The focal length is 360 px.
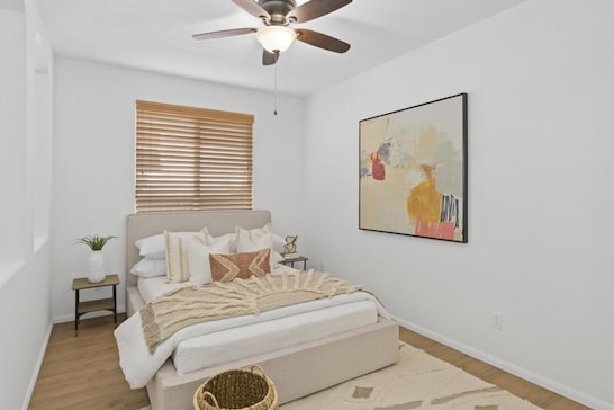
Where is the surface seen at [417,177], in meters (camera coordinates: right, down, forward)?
(1.00, -0.25, 3.35)

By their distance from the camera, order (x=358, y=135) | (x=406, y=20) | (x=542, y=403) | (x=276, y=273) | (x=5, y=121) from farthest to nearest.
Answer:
(x=358, y=135) → (x=276, y=273) → (x=406, y=20) → (x=542, y=403) → (x=5, y=121)

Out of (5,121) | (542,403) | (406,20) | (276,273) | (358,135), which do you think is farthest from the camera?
(358,135)

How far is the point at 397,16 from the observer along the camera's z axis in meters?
2.75

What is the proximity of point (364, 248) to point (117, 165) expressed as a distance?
2.81 meters

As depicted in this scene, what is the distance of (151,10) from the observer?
2575 millimetres

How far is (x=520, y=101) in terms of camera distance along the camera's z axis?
8.73ft

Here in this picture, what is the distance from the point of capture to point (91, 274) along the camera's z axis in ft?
11.0

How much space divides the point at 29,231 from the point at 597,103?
3555 millimetres

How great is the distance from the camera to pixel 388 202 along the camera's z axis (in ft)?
12.1

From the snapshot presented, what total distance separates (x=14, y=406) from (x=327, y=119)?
12.8 feet

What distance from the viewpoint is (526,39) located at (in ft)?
8.55

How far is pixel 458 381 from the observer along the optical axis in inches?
102

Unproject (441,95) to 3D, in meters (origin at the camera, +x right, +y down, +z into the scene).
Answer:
(1.16, -0.95, 3.20)

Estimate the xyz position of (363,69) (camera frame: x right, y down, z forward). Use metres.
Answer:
(0.60, -1.45, 3.91)

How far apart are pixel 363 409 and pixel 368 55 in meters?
2.98

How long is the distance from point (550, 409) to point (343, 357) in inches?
49.7

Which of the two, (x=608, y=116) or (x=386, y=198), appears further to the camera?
(x=386, y=198)

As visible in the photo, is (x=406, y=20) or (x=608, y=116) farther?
(x=406, y=20)

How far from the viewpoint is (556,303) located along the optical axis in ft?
8.15

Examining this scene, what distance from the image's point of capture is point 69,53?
11.0ft

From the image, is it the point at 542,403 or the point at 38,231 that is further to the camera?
the point at 38,231

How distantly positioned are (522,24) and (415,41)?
833mm
